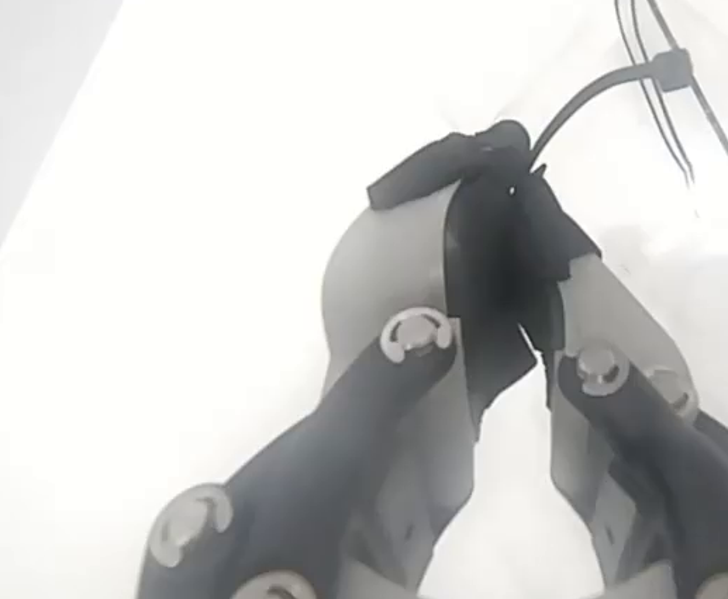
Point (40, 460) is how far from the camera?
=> Close to 39.0 cm.
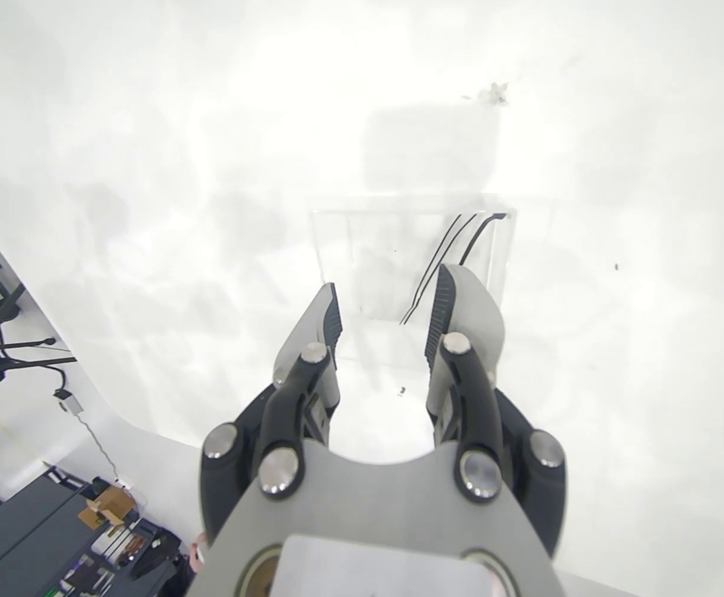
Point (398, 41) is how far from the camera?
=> Close to 11.4 cm.
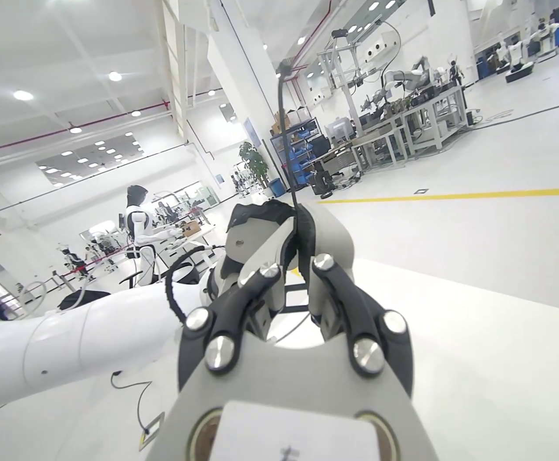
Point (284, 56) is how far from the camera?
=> Close to 509.2 cm.
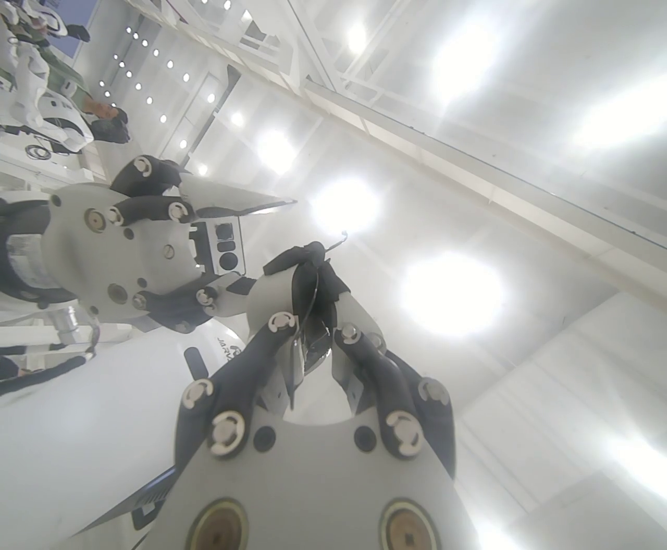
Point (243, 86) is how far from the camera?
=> Close to 471.3 cm.
